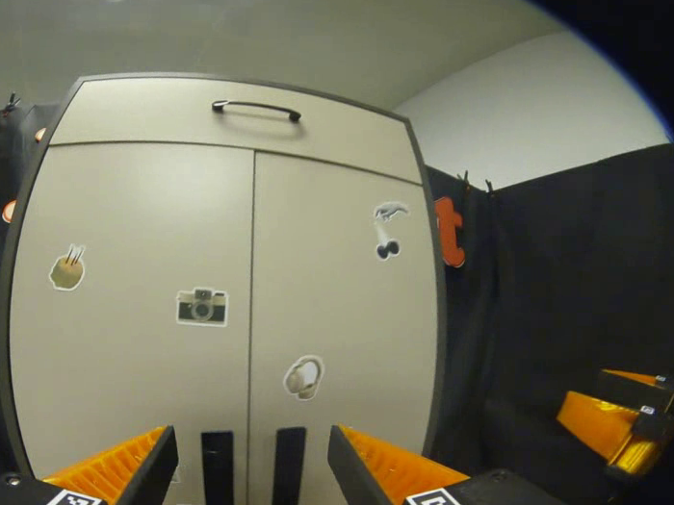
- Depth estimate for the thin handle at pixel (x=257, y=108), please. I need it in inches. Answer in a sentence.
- The thin handle at pixel (x=257, y=108) is at a depth of 14 in.
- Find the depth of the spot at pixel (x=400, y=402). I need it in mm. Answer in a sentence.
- The spot at pixel (x=400, y=402) is at a depth of 323 mm.
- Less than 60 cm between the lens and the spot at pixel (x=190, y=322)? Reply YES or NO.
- YES.
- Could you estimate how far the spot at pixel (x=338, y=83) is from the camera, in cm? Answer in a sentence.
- The z-distance from the camera to the spot at pixel (x=338, y=83) is 168 cm.
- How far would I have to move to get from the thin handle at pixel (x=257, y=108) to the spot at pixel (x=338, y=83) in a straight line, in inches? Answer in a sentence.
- Measured point to point, the thin handle at pixel (x=257, y=108) and the spot at pixel (x=338, y=83) are 65 in apart.
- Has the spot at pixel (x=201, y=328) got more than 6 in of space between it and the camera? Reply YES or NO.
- YES.
